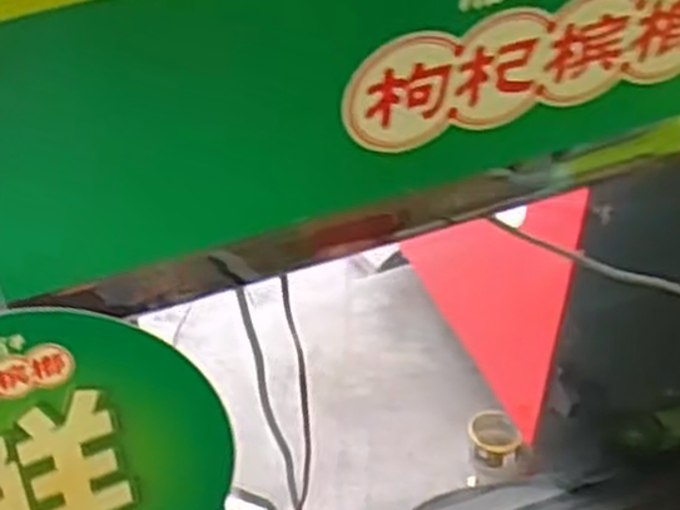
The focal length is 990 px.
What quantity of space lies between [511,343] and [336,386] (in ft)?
1.10

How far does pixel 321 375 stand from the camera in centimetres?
173.3

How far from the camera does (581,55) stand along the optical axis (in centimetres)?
30.5

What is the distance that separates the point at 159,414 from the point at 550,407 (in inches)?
46.93

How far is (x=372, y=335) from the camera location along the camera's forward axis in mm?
1739

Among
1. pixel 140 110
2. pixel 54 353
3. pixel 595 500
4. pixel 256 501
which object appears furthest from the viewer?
pixel 595 500

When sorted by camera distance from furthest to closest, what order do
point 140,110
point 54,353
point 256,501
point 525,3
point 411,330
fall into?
point 411,330 → point 256,501 → point 140,110 → point 525,3 → point 54,353

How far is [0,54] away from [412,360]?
137.3 centimetres

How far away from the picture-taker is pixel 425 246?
164.3 cm

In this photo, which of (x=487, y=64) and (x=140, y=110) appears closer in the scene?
(x=487, y=64)

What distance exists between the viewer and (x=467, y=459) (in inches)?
61.51

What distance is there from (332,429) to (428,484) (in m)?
0.23

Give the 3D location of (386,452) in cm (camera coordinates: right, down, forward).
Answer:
(7.5, 32.3, 161.6)

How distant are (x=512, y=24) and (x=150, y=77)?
0.17m

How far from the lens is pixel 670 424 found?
150.8cm

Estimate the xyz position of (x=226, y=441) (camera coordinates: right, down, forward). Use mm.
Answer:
(-28, 47, 244)

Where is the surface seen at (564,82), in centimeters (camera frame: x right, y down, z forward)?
(6.6, -5.1, 31.0)

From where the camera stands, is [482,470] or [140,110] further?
[482,470]

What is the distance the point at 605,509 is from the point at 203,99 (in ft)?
3.79

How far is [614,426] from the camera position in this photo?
1.48m

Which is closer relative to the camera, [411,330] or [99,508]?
[99,508]

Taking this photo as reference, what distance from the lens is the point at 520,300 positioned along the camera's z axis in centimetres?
149.5

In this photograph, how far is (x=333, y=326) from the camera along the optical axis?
1911 millimetres
